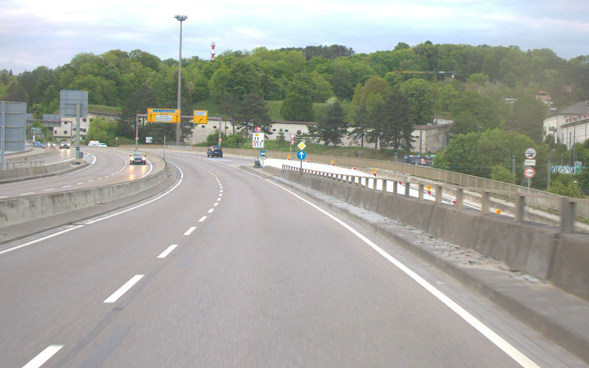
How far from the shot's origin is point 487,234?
1675 cm

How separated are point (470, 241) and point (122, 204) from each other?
21.7 metres

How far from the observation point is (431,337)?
9856mm

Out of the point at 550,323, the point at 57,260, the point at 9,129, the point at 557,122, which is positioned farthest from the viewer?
the point at 9,129

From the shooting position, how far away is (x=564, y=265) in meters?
12.1

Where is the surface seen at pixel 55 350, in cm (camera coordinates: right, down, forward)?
(-196, 136, 893)

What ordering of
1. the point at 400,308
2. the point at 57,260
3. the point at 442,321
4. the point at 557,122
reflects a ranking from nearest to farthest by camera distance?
the point at 442,321, the point at 400,308, the point at 57,260, the point at 557,122

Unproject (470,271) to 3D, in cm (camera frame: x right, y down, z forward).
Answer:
(226, 112, 1403)

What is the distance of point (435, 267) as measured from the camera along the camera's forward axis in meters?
16.6

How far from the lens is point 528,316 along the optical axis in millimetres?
10631

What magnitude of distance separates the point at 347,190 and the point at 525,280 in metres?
32.3

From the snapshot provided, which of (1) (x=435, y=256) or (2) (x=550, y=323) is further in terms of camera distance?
(1) (x=435, y=256)

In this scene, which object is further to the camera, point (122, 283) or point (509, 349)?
point (122, 283)

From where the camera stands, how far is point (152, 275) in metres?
15.0

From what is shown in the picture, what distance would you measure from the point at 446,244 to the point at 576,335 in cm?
966

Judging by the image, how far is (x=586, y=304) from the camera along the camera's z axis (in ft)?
35.4

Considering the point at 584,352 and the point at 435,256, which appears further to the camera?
the point at 435,256

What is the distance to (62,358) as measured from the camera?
8592 millimetres

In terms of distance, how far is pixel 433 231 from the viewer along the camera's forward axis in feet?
72.6

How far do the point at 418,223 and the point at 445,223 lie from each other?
135 inches

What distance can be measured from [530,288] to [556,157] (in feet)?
161

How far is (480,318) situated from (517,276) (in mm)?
2656

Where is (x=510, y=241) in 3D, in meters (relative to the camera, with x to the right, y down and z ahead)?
(3.00, 0.80, 15.14)
